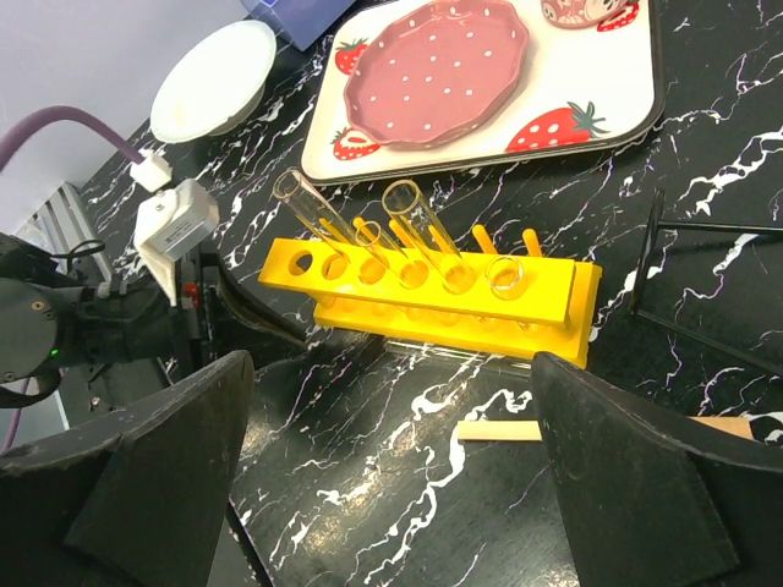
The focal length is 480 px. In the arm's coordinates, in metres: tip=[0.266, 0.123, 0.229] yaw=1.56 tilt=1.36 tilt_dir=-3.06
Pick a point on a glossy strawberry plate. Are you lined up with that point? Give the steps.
Glossy strawberry plate: at (438, 72)
Going straight down, the gripper lands at: (517, 460)
Error right in the picture ≈ -0.032 m
Error up in the picture ≈ 0.384 m
Picture right, in the arm's axes = (cos(yaw), sin(yaw)) = (cos(1.56), sin(1.56)) = (0.011, 1.000)
Picture up, in the arm's axes = (-sin(yaw), cos(yaw)) = (-1.000, 0.011)
Move = error right * picture right + error up * picture up = -0.032 * (0.011, 1.000) + 0.384 * (-1.000, 0.011) = (-0.384, -0.028) m
Target = tip + move = (0.266, 0.123) + (-0.384, -0.028) = (-0.118, 0.095) m
Distance to move = sqrt((-0.384)^2 + (-0.028)^2) = 0.385 m
Lined up (within 0.02 m)? 0.385 >= 0.02, so no
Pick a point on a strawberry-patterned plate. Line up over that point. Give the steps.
Strawberry-patterned plate: at (589, 92)
Going straight down, the gripper lands at: (517, 460)
Error right in the picture ≈ 0.101 m
Error up in the picture ≈ 0.303 m
Picture right, in the arm's axes = (cos(yaw), sin(yaw)) = (cos(1.56), sin(1.56)) = (0.011, 1.000)
Picture up, in the arm's axes = (-sin(yaw), cos(yaw)) = (-1.000, 0.011)
Move = error right * picture right + error up * picture up = 0.101 * (0.011, 1.000) + 0.303 * (-1.000, 0.011) = (-0.302, 0.104) m
Target = tip + move = (0.266, 0.123) + (-0.302, 0.104) = (-0.036, 0.227) m
Distance to move = sqrt((-0.302)^2 + 0.104^2) = 0.319 m
Lined up before the move (within 0.02 m)? 0.319 >= 0.02, so no
